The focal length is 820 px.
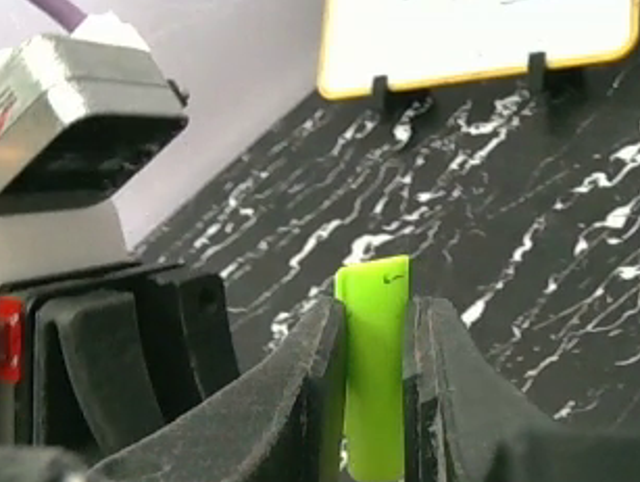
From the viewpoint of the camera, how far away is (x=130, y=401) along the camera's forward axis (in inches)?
7.92

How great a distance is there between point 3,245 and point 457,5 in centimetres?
53.2

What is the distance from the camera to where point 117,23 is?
0.752ft

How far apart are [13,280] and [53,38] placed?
2.36 inches

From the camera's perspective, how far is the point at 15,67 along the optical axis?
187mm

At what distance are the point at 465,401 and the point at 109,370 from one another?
12.5 cm

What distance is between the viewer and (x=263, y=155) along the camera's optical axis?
78.4 centimetres

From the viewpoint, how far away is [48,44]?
18.7 centimetres

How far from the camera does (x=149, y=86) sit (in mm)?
207

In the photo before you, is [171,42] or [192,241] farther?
[171,42]

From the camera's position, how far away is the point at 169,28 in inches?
30.66

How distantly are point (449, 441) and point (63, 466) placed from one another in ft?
0.164

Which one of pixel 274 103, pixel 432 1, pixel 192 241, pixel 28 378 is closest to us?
pixel 28 378

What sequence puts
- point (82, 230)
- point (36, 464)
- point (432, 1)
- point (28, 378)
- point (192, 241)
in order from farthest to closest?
point (192, 241) > point (432, 1) > point (82, 230) > point (28, 378) > point (36, 464)

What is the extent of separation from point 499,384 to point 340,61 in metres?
0.662

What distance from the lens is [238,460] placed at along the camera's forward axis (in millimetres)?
77

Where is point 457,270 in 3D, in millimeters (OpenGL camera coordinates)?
(90, -19, -527)

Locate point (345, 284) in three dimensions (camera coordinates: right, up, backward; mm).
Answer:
(5, -8, -148)

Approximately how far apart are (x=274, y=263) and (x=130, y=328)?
43.8cm

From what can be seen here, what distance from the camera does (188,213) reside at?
774 millimetres

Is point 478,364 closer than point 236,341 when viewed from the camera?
Yes

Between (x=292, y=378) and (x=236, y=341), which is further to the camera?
(x=236, y=341)

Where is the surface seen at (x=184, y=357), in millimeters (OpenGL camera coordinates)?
(-35, -31, -224)
